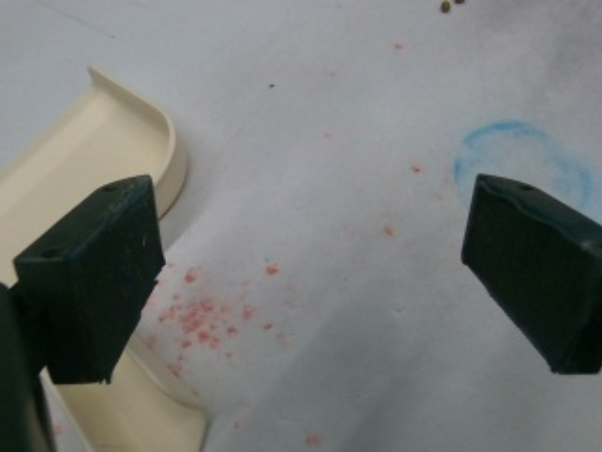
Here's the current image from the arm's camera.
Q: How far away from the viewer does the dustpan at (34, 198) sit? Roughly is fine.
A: Approximately 19 centimeters
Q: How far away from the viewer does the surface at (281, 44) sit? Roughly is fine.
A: Approximately 21 centimeters
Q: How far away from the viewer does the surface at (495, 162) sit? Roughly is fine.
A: Approximately 16 centimeters
